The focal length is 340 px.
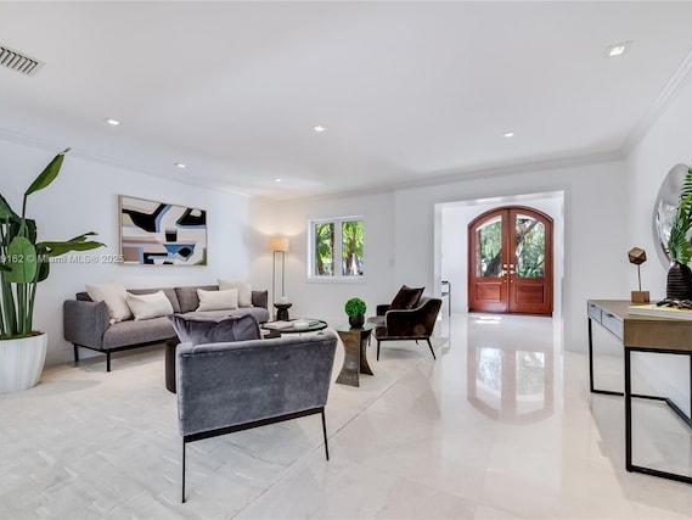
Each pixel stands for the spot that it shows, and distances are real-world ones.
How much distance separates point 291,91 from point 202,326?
1966 mm

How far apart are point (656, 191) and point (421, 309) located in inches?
99.0

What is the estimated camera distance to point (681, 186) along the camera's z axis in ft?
8.02

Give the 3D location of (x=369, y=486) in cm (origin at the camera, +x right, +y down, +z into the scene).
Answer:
(12, 115, 171)

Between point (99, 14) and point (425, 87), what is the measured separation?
2.16 meters

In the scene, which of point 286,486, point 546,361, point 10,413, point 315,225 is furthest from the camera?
point 315,225

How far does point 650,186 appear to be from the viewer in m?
3.25

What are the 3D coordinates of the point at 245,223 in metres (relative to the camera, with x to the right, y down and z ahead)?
(-1.94, -0.70, 6.60)

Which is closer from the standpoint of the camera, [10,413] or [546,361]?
[10,413]

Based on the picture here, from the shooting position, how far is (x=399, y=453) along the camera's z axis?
2004 millimetres

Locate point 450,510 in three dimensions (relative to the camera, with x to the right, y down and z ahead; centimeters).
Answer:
(48, 115, 153)

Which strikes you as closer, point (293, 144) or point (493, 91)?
point (493, 91)

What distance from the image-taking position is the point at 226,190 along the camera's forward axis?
6221mm

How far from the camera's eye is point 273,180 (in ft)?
18.6

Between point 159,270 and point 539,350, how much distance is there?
18.1 ft

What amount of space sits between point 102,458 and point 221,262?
4.30 metres

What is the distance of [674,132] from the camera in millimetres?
2698

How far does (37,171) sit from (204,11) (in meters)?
3.44

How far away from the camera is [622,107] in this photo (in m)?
3.02

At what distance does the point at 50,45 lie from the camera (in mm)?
2263

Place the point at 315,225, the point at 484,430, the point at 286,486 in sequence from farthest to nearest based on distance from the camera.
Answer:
the point at 315,225
the point at 484,430
the point at 286,486

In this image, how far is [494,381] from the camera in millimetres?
3224

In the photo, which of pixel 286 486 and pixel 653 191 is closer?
pixel 286 486
